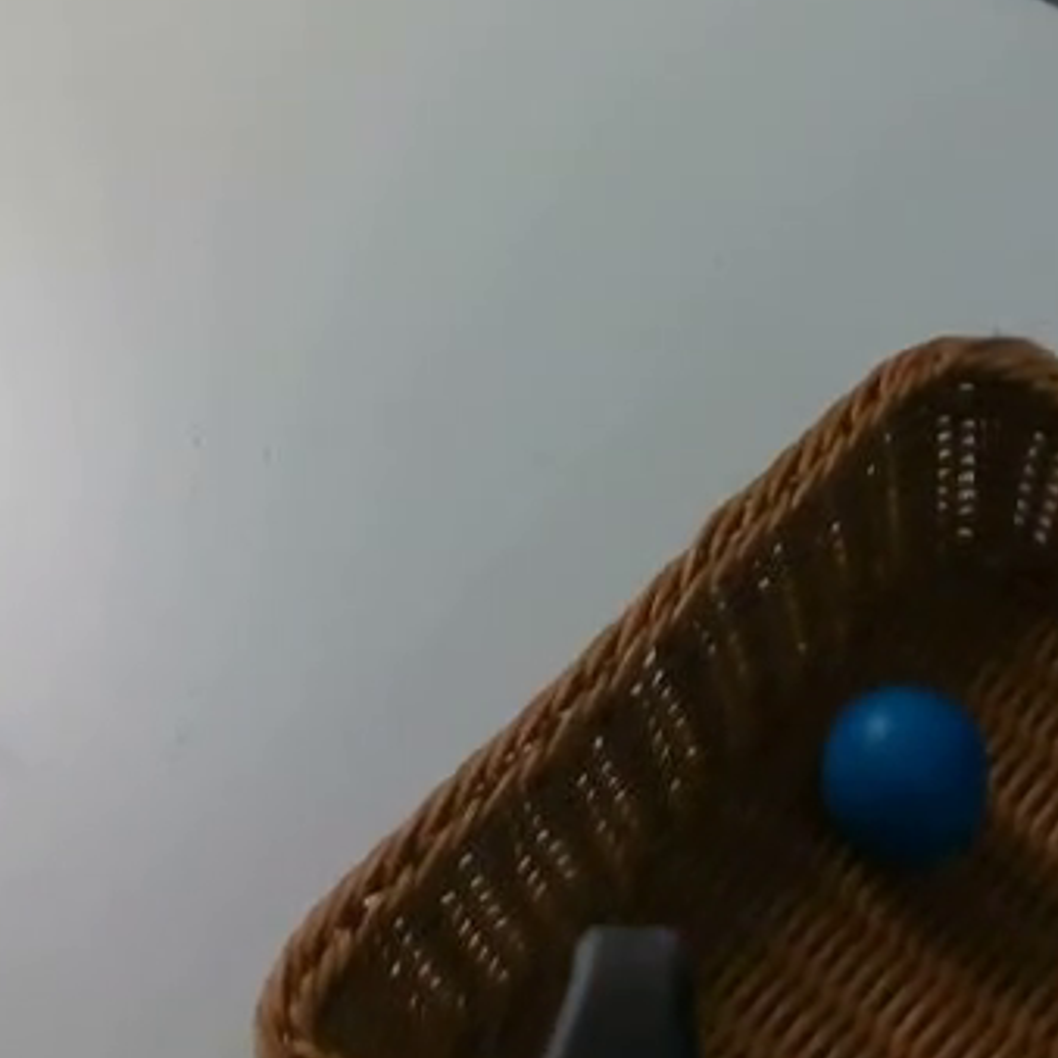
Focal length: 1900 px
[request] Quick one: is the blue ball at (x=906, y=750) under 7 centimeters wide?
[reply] Yes
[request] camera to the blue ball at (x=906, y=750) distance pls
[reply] Estimated at 0.478 meters.
